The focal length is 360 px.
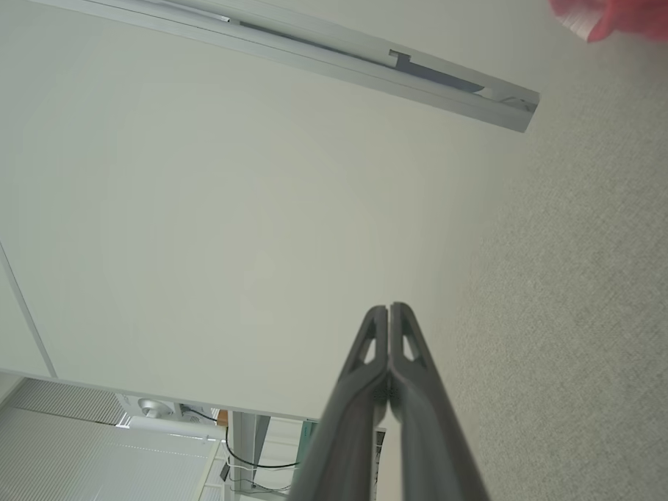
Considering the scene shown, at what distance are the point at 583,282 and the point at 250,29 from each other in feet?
1.925

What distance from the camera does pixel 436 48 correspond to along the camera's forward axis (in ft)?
1.806

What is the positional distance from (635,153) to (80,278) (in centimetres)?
104.7

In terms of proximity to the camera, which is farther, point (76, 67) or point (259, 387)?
point (259, 387)

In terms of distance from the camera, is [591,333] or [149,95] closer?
[591,333]

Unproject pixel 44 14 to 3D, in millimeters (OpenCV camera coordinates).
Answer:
(-456, -373, 604)

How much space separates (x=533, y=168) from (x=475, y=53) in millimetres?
345

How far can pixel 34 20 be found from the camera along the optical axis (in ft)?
2.000

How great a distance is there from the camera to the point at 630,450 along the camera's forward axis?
5.20 inches

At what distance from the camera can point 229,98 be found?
2.130 ft

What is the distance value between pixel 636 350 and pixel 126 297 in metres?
0.998

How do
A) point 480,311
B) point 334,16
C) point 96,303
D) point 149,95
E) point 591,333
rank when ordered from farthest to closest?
point 96,303 > point 149,95 > point 334,16 > point 480,311 > point 591,333

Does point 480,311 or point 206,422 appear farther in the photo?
point 206,422

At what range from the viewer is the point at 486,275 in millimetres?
338

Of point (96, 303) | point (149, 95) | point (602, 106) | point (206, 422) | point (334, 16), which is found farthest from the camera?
point (206, 422)

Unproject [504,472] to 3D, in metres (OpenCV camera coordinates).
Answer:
(0.113, 0.149, 0.224)

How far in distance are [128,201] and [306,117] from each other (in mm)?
409

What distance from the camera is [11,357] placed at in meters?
1.054

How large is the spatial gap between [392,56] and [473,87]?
0.467 feet

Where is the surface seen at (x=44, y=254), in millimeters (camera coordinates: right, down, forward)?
(-640, 9, 870)

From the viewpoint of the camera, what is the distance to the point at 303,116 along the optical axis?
642 mm

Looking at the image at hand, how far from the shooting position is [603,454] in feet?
0.478

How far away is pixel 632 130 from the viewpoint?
0.173 meters
